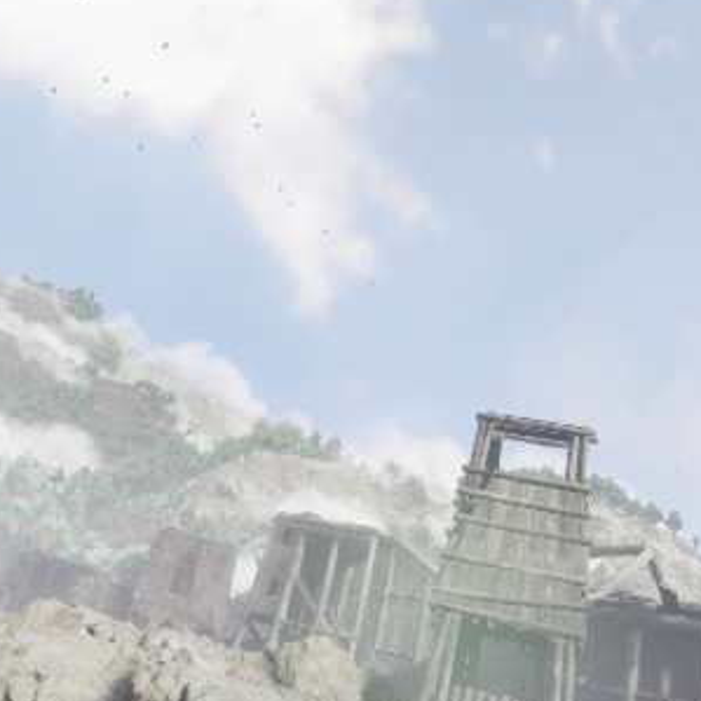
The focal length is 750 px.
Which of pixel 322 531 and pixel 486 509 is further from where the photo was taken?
pixel 322 531

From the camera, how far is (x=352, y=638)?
1477 inches

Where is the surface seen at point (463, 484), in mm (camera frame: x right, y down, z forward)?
(3092, 3831, 20810)

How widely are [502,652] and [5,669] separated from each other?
19659 mm

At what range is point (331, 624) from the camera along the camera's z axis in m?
40.9

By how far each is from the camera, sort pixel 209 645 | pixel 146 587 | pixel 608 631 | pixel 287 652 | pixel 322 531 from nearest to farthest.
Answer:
pixel 287 652 → pixel 209 645 → pixel 608 631 → pixel 322 531 → pixel 146 587

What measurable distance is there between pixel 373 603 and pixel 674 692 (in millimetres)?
18985

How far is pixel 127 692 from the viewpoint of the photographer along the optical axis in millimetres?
13168

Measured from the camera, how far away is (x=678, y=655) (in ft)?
80.0

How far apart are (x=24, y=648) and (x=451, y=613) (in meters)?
10.1

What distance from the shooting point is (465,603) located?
1929 centimetres

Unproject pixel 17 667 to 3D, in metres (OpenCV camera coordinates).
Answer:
(-6.24, 6.02, 13.95)

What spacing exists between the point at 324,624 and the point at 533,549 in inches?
864

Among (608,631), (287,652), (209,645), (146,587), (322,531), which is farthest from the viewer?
(146,587)

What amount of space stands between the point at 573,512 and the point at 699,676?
8.75m

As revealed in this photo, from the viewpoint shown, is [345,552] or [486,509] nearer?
[486,509]

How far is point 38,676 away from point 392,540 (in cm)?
2925

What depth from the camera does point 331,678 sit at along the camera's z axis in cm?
1815

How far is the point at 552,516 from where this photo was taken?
19962 mm

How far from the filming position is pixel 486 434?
2157cm

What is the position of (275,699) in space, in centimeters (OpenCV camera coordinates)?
(-134, 625, 1325)

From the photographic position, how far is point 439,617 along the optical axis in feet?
63.3

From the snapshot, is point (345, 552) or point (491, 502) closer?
point (491, 502)
